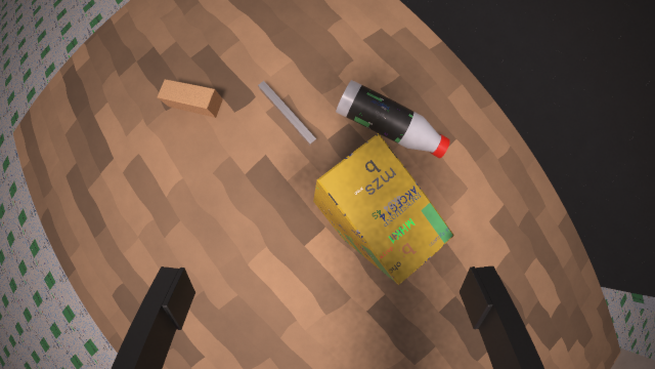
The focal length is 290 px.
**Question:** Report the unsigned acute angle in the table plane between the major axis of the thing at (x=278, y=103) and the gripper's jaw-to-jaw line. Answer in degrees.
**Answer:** 49

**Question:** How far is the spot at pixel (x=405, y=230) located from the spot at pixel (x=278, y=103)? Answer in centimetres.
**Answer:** 29.1

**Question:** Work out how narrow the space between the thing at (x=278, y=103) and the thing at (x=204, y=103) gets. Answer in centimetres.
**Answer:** 5.4

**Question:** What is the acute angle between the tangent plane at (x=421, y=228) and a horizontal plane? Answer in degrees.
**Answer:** 0

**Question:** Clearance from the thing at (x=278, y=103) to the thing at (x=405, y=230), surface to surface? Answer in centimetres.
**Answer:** 6.0

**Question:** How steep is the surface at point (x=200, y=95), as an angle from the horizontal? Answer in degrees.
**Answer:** 0

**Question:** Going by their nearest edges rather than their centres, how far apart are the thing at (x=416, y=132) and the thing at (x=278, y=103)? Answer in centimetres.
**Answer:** 4.2

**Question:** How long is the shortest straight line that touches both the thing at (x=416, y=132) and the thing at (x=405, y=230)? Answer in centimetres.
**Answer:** 8.2

